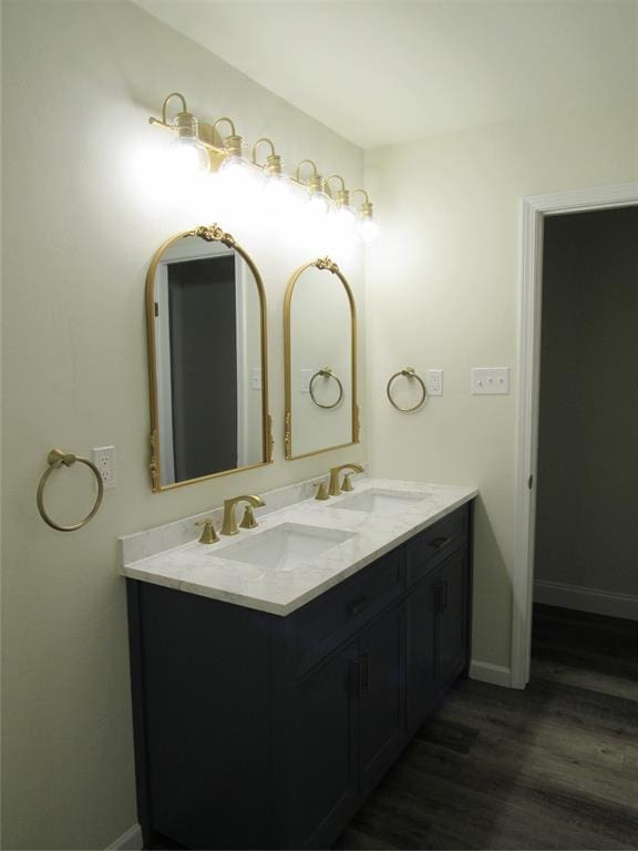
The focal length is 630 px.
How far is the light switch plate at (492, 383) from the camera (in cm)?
271.9
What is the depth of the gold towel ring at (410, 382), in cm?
290.4
